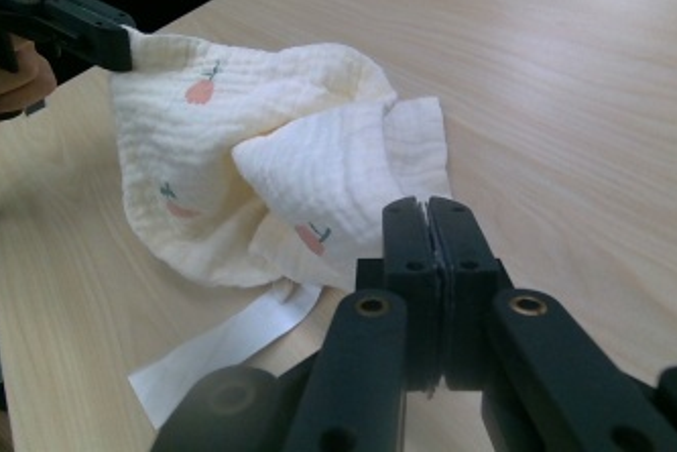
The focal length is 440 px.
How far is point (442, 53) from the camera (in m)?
0.343
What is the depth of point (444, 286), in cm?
7.9
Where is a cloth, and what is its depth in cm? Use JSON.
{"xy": [275, 143], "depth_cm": 18.1}
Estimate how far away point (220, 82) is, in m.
0.208
